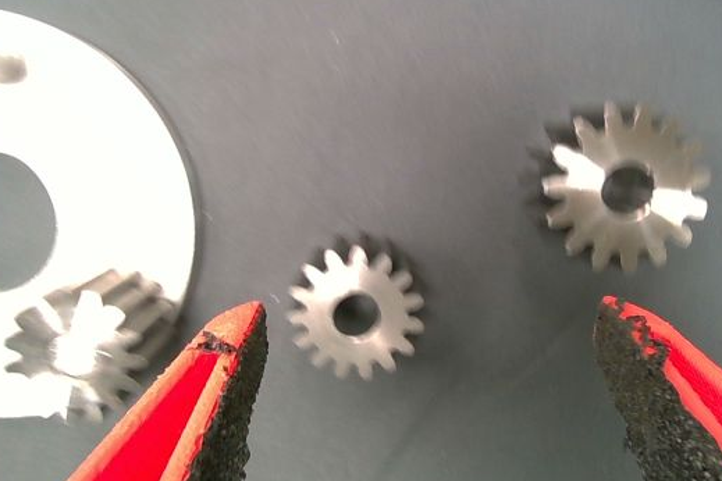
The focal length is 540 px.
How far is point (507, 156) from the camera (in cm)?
17.7
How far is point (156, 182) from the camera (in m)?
0.171
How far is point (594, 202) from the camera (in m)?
0.152
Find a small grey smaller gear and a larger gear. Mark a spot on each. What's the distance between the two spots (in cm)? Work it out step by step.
Small grey smaller gear: pixel (92, 334), depth ≈ 15.1 cm
Larger gear: pixel (642, 148), depth ≈ 15.0 cm
Difference across the image ≈ 16.5 cm
Depth difference = 15.1 - 15.0 = 0.1 cm
Straight-line distance = sqrt(difference across the image^2 + depth difference^2) = sqrt(16.5^2 + 0.1^2) = 16.5 cm
